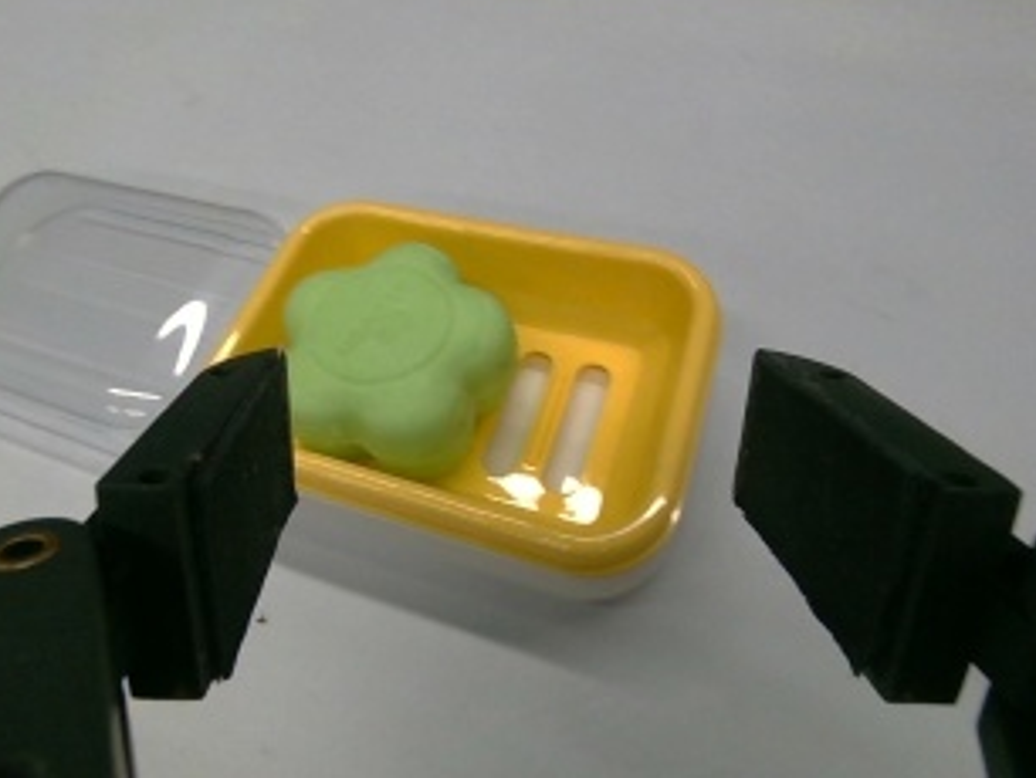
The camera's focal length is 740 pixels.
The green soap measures 6.2 cm across.
